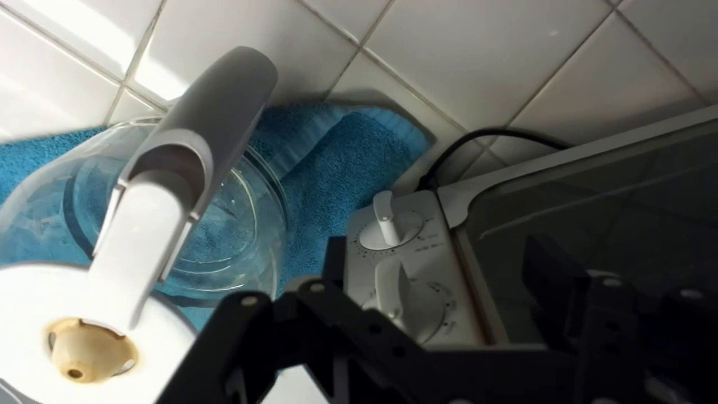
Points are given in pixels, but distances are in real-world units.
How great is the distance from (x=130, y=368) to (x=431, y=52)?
0.243 meters

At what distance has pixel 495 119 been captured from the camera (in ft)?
0.929

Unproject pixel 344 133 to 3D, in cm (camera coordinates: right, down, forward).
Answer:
(-1.2, -4.8, 28.0)

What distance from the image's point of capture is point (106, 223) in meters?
0.155

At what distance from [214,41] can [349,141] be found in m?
0.107

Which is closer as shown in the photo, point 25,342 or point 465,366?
point 465,366

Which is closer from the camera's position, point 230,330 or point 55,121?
point 230,330

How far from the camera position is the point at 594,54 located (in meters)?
0.262

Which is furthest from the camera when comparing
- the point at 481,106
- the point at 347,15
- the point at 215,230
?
the point at 215,230

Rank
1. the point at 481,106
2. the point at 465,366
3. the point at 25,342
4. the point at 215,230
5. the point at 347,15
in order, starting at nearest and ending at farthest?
the point at 465,366
the point at 25,342
the point at 347,15
the point at 481,106
the point at 215,230

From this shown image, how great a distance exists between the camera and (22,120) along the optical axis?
0.289 m

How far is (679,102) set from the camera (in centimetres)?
27.4

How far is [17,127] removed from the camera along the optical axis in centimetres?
29.1

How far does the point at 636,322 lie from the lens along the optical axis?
95 millimetres

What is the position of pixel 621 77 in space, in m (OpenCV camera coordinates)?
(0.169, -0.083, 0.268)

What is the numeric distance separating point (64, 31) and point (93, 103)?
0.151 feet

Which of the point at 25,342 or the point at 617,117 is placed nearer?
the point at 25,342

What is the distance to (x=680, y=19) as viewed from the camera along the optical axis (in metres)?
0.252

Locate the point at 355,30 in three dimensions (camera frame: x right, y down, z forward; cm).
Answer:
(-0.4, -11.0, 25.9)

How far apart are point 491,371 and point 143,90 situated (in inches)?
11.09

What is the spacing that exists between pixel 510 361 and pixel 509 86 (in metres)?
0.223

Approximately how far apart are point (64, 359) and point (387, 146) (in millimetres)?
211

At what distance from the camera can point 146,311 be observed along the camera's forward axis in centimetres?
16.8
